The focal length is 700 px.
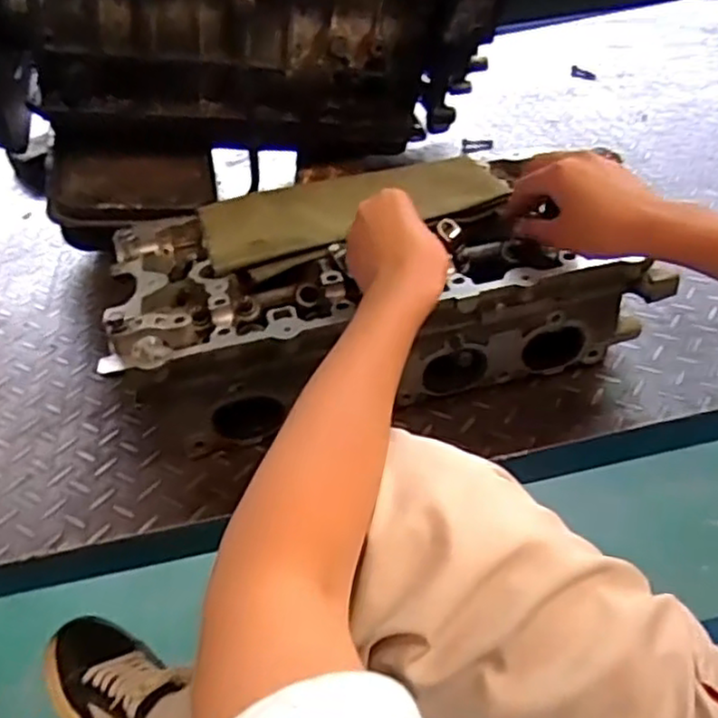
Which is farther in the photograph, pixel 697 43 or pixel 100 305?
pixel 697 43

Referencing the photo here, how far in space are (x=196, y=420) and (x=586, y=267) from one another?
1.097 feet

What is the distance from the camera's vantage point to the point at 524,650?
1.078 ft

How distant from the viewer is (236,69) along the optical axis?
2.769 ft

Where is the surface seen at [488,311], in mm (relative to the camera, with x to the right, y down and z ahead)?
(102, -37, 552)

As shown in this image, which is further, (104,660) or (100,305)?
(100,305)

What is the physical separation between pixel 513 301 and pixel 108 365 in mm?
309

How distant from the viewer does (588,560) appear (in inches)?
14.00

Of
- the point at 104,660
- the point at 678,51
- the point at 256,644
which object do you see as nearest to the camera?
the point at 256,644

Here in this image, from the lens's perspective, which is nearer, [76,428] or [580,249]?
[580,249]

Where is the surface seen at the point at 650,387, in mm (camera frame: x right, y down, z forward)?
(258, 26, 622)

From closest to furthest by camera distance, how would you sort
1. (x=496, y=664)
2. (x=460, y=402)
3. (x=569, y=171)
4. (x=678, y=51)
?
(x=496, y=664) < (x=569, y=171) < (x=460, y=402) < (x=678, y=51)

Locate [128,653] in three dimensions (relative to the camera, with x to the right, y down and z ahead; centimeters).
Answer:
(-23.8, 30.3, 71.4)

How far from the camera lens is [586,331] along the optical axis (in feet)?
2.044

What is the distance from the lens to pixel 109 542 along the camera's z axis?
0.543m

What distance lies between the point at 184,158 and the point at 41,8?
224mm

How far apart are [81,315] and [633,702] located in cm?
68.5

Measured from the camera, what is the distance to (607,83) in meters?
1.200

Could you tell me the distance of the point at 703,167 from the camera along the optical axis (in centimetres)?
93.4

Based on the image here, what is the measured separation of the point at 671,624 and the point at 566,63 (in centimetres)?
114.7

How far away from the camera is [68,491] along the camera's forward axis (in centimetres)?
58.9

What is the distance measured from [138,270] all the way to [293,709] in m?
0.471

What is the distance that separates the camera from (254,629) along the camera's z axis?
27.4 cm
